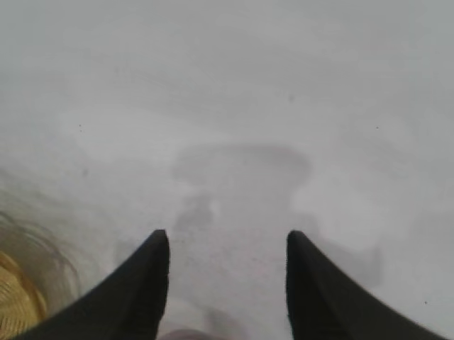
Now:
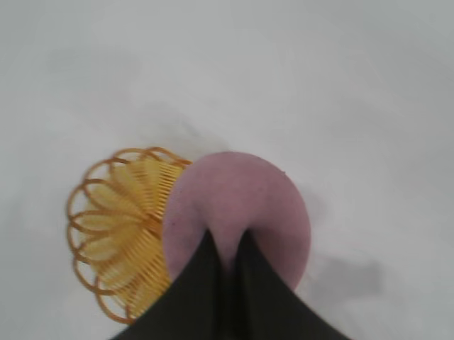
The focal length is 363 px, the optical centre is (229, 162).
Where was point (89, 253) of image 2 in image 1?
out of view
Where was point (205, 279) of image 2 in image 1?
on the gripper
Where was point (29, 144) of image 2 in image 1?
out of view
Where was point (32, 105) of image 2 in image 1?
out of view
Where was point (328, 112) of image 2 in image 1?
[78, 95]
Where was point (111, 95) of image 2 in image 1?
out of view
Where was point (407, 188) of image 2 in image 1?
[189, 152]
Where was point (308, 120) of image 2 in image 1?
[58, 112]
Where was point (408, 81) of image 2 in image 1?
[156, 30]
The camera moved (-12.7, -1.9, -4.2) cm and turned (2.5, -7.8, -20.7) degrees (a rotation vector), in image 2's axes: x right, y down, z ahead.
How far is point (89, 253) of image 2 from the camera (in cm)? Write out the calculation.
Same point in image 1: out of view, so can't triangulate
Depth ~ 27.3 cm
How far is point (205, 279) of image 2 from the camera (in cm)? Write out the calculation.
Same point in image 1: it moves with the camera, so can't triangulate
Depth ~ 8.9 cm
